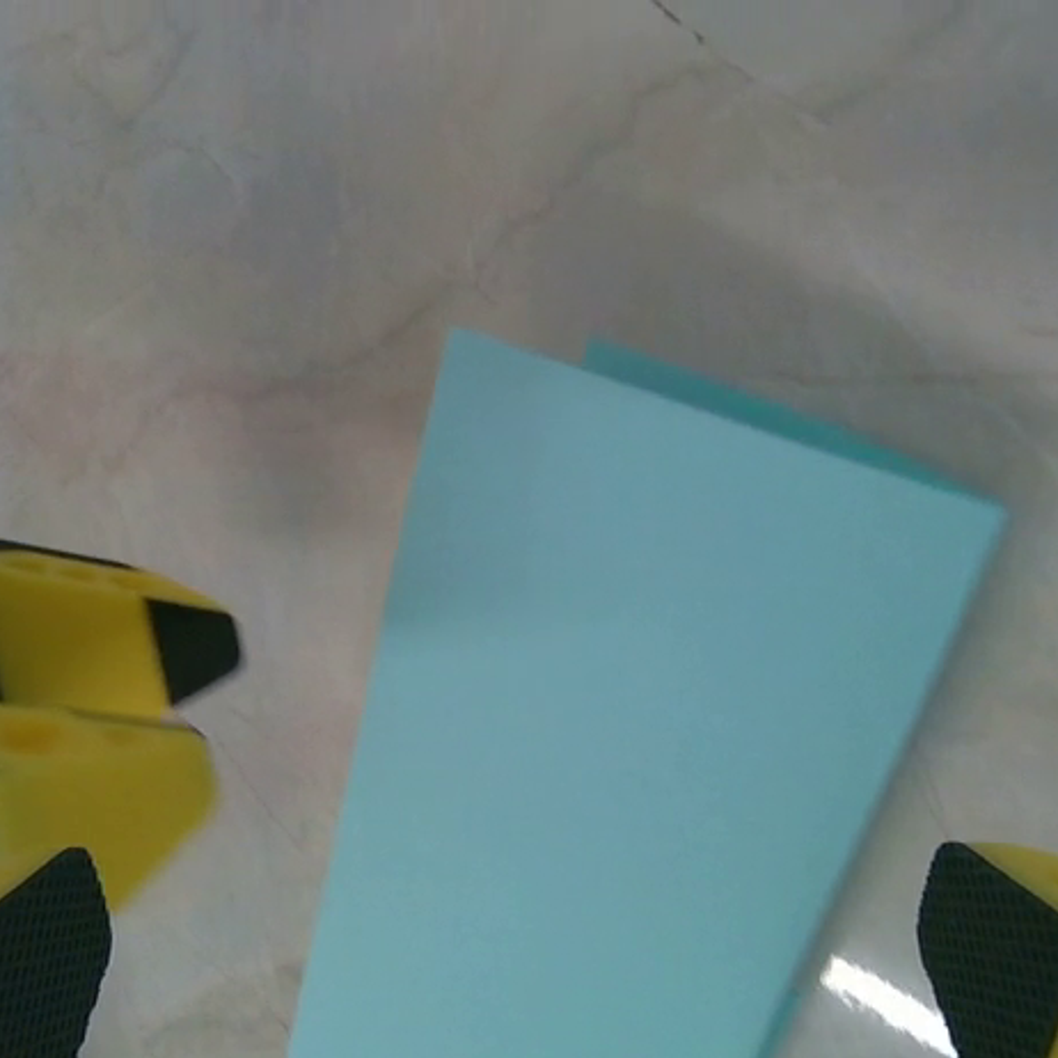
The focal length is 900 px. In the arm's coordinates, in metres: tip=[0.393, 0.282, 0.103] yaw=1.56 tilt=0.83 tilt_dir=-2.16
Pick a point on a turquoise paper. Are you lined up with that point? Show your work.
Turquoise paper: pixel (674, 605)
Spot straight below the gripper: (825, 745)
Error right in the image: about -0.022 m
Error up in the image: about 0.023 m
Image right, in the arm's axes = (cos(yaw), sin(yaw)) = (cos(1.56), sin(1.56)) = (0.011, 1.000)
Image up, in the arm's axes = (-sin(yaw), cos(yaw)) = (-1.000, 0.011)
Move = error right * image right + error up * image up = -0.022 * (0.011, 1.000) + 0.023 * (-1.000, 0.011) = (-0.023, -0.022) m
Goal = tip + move = (0.393, 0.282) + (-0.023, -0.022) = (0.370, 0.260) m
Length of the move = sqrt((-0.023)^2 + (-0.022)^2) = 0.032 m
Lined up (within 0.02 m)? 0.032 >= 0.02, so no
